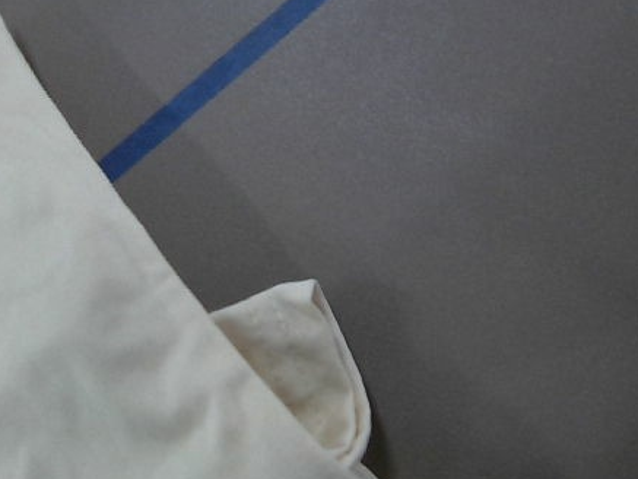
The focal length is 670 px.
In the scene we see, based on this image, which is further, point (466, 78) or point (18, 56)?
point (18, 56)

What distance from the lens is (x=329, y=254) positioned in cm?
19.7

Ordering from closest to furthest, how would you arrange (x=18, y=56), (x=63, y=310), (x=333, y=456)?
1. (x=333, y=456)
2. (x=63, y=310)
3. (x=18, y=56)

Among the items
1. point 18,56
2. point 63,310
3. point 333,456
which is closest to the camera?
point 333,456

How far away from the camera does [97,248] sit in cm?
19.1

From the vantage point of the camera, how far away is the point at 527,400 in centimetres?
17.3

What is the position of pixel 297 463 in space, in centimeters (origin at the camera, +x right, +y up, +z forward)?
(-0.5, -5.2, 16.0)

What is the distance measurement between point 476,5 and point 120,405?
0.504 feet

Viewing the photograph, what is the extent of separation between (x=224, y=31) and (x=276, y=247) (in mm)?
79

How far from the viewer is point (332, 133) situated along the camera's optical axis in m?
0.21

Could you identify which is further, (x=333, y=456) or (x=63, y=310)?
(x=63, y=310)

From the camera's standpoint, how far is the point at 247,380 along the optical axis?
0.555ft

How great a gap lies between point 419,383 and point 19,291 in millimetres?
113

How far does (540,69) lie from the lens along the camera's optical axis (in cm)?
19.3

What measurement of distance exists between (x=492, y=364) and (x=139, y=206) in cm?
11.8

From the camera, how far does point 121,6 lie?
241 millimetres

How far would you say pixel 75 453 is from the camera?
7.17 inches

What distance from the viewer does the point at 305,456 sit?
0.16m

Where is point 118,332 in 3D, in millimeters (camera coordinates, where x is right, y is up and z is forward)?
(-52, -24, 181)

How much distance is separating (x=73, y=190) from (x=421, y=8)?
0.387ft

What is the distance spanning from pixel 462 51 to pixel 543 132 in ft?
0.12

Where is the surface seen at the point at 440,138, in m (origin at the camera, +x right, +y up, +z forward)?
(0.036, 0.030, 0.196)

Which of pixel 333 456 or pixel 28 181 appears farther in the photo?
pixel 28 181
